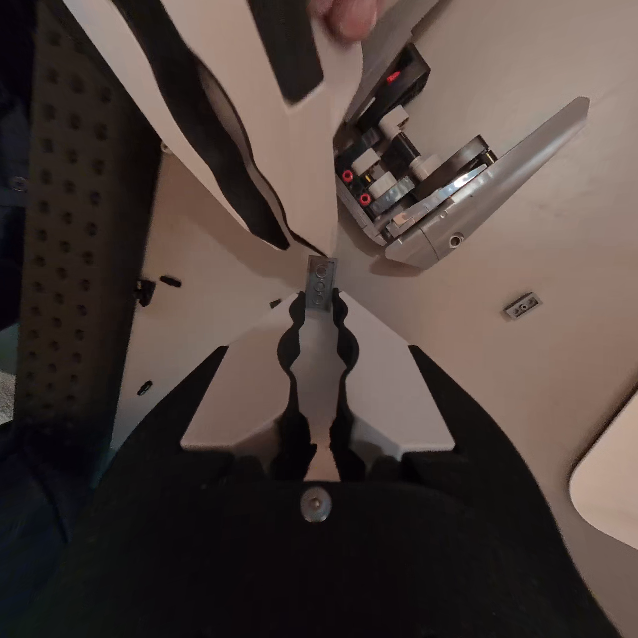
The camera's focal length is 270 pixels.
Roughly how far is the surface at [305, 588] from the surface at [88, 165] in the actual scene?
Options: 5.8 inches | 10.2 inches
10.2 inches

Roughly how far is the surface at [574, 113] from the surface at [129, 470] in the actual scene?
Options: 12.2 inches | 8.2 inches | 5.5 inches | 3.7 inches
8.2 inches

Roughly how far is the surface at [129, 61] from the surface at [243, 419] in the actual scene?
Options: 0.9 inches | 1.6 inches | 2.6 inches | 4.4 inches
4.4 inches

